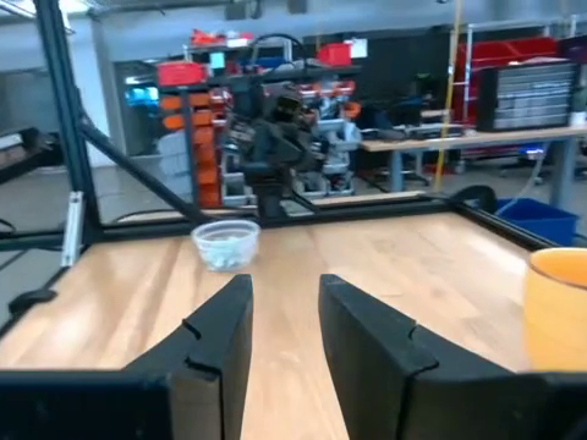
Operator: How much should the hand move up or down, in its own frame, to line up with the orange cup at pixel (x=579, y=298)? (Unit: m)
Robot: In the gripper's own frame, the vertical correction needed to align with the orange cup at pixel (x=579, y=298) is 0.094 meters down.
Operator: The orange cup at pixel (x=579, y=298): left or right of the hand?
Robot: The lateral correction needed for the orange cup at pixel (x=579, y=298) is to the right.
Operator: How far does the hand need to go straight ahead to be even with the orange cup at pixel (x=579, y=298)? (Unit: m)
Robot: Along where the gripper points, the separation between its tips and the orange cup at pixel (x=579, y=298) is 0.148 meters.
